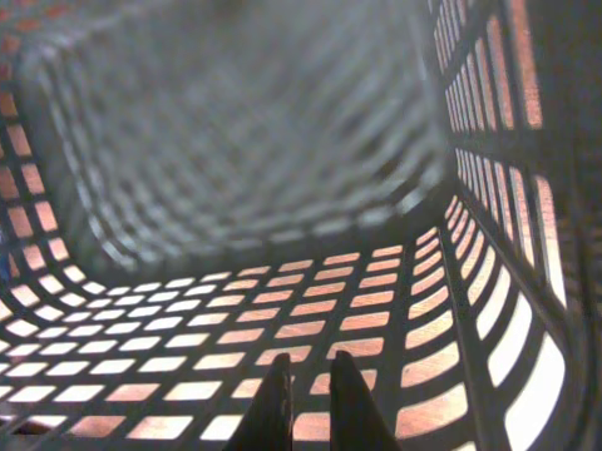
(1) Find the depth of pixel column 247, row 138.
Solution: Roughly 32.8 cm
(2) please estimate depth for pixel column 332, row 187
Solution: Roughly 31.4 cm
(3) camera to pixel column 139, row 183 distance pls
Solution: Roughly 36.8 cm
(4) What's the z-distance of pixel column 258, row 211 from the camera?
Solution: Roughly 33.8 cm
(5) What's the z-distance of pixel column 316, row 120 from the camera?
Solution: Roughly 30.6 cm
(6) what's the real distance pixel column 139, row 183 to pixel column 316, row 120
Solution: Roughly 17.2 cm
